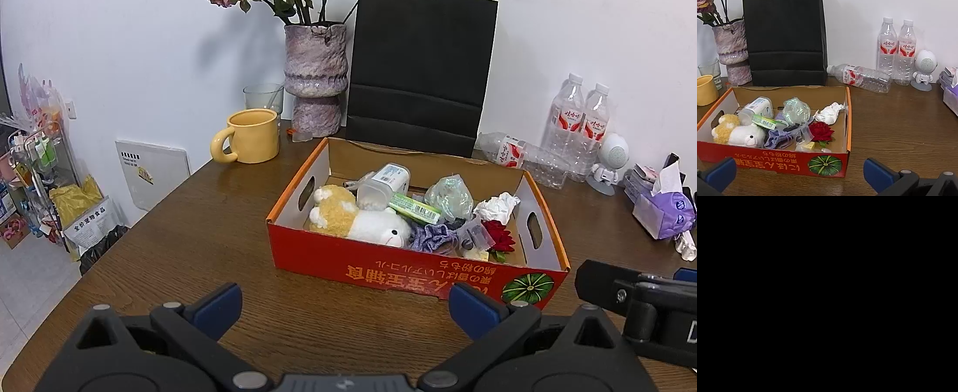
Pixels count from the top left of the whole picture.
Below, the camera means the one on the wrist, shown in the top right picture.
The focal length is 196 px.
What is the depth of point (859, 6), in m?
0.554
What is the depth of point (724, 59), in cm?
65.1
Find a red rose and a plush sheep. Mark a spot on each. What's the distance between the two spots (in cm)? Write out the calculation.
Red rose: pixel (821, 129), depth ≈ 41.6 cm
Plush sheep: pixel (745, 135), depth ≈ 40.0 cm
Offset across the image ≈ 16.1 cm
Depth offset = 41.6 - 40.0 = 1.6 cm
Straight-line distance = sqrt(offset across the image^2 + depth offset^2) = sqrt(16.1^2 + 1.6^2) = 16.2 cm
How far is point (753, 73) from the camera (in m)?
0.657
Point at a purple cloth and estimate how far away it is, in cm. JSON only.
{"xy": [778, 137], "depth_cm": 39.2}
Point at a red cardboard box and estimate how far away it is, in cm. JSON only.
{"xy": [774, 164], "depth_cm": 34.9}
